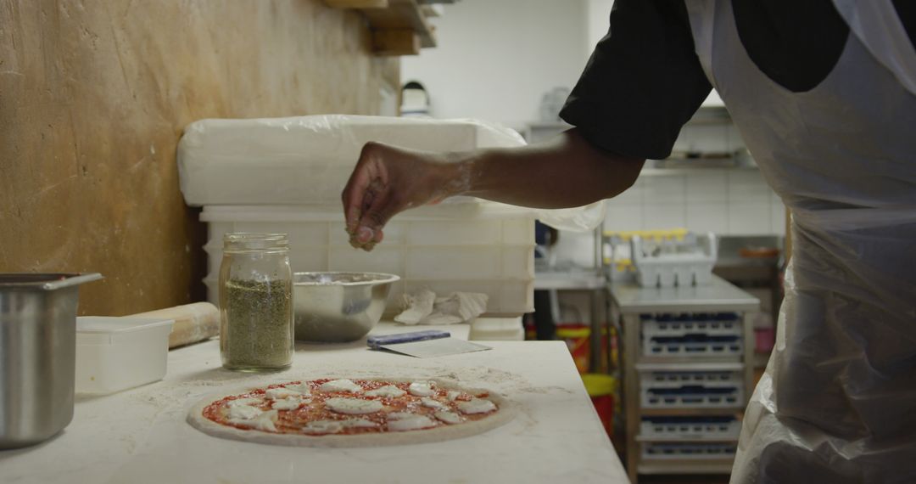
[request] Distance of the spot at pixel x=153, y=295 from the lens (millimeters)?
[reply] 1653
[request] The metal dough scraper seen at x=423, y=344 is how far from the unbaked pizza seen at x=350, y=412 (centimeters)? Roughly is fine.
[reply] 37
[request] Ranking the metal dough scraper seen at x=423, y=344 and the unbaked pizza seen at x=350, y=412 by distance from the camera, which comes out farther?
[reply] metal dough scraper
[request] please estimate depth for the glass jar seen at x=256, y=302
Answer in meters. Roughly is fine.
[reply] 1.34
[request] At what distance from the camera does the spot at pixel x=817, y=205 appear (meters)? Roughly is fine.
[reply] 1.19
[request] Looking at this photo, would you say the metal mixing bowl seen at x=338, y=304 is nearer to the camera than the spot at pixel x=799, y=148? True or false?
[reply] false
